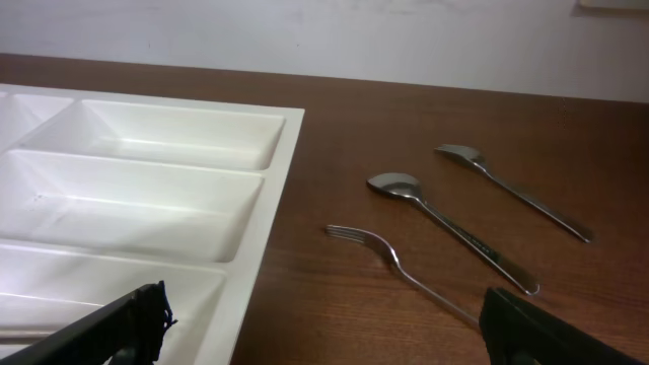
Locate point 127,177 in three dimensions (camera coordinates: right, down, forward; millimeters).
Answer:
(-184, -3, 310)

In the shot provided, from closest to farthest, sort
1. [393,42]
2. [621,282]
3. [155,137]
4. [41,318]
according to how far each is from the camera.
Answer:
[41,318]
[621,282]
[155,137]
[393,42]

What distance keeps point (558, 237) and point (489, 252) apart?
3.17 inches

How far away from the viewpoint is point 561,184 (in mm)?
382

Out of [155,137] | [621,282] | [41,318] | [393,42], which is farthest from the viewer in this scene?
[393,42]

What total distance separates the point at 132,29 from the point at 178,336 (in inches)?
21.62

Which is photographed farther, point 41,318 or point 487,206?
point 487,206

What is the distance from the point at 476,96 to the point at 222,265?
0.511 metres

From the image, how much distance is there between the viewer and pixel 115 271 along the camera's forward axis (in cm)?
22.5

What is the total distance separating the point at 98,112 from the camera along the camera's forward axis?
38.1 cm

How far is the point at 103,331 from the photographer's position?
0.069 m

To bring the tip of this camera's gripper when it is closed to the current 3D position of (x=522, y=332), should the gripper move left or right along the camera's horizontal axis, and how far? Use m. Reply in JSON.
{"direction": "right", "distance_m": 0.047}

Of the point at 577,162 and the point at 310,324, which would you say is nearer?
the point at 310,324

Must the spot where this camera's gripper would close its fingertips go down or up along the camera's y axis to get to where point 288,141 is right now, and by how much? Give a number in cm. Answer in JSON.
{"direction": "up", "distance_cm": 7.6}

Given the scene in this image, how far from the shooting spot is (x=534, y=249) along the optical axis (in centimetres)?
30.5

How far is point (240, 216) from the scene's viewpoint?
31.5 cm

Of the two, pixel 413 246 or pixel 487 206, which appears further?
pixel 487 206

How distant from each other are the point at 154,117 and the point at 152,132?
0.022m

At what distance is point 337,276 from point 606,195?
33.1 cm

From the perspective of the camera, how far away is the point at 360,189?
362 mm

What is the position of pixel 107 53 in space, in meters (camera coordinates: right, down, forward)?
(-0.390, -0.234, 0.595)

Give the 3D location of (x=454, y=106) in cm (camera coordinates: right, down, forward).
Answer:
(21.3, -11.9, 52.4)

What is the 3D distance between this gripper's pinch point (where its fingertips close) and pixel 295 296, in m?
0.176

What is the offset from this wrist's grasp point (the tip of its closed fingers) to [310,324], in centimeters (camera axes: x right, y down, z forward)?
(-0.8, 7.2, 14.8)

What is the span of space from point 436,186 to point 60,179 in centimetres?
38.9

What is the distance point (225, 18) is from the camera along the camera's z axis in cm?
54.4

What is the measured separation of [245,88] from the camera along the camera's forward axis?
21.38 inches
